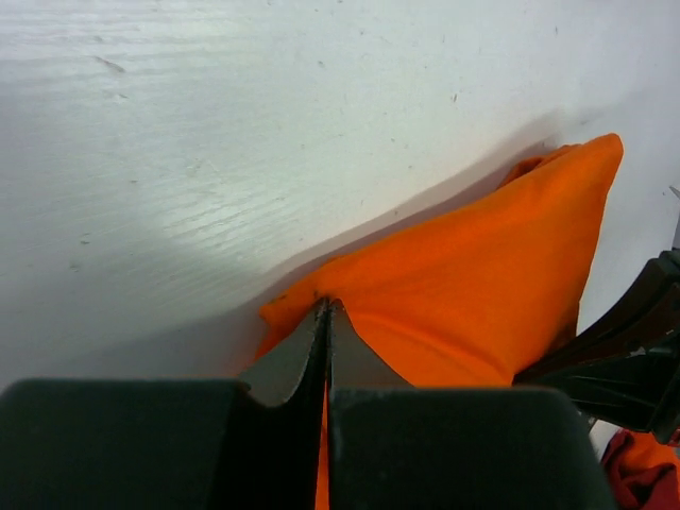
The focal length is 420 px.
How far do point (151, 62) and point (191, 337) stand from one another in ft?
0.253

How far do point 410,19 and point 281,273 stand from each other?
4.20 inches

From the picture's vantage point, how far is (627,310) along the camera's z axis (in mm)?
251

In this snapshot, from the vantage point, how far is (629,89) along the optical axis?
1.085ft

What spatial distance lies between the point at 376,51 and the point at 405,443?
0.146 m

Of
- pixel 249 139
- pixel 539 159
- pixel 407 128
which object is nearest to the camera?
pixel 249 139

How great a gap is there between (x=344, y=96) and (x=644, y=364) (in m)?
0.235

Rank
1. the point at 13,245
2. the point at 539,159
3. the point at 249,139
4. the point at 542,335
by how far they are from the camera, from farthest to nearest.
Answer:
the point at 542,335
the point at 539,159
the point at 249,139
the point at 13,245

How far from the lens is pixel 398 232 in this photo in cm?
17.6

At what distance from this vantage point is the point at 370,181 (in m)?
0.162

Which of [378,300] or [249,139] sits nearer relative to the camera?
[249,139]

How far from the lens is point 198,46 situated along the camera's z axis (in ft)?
0.354

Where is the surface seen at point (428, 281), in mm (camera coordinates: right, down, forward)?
(37, 10, 187)

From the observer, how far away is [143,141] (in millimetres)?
105

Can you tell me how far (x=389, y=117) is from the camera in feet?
0.525

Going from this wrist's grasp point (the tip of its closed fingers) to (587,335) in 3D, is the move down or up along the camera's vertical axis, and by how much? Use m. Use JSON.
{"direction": "down", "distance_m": 0.025}

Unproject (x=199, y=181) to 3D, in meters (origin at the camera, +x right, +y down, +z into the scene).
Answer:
(-0.042, -0.022, 0.117)

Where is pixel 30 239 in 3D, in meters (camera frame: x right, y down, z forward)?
(-0.073, -0.004, 0.094)

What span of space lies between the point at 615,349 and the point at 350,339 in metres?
0.214

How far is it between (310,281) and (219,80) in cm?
7.0

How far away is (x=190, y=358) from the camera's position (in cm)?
12.9

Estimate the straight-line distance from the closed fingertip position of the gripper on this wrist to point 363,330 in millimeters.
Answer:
25

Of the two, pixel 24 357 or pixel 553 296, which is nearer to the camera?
pixel 24 357

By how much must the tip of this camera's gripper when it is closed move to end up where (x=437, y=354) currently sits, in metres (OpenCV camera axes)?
(0.053, 0.023, 0.056)

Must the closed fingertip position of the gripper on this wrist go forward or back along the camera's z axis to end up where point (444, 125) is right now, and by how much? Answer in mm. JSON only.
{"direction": "forward", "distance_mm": 36}

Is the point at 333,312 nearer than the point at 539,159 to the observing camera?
Yes

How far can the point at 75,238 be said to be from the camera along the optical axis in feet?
0.328
